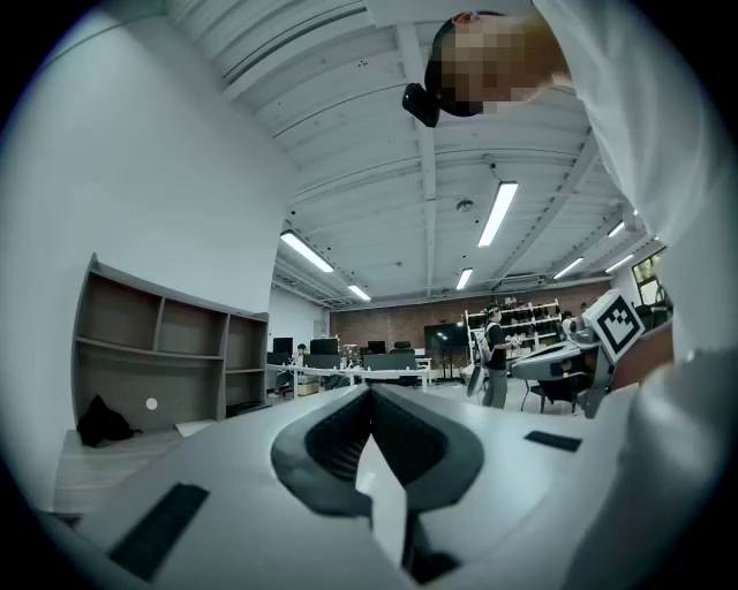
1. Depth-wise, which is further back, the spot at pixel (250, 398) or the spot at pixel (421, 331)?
The spot at pixel (421, 331)
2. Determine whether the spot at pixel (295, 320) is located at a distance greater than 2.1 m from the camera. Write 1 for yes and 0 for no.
1
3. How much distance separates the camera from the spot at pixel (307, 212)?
2.29 m
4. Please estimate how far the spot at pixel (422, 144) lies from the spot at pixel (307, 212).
1.72 m
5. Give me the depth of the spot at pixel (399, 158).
1.55 m
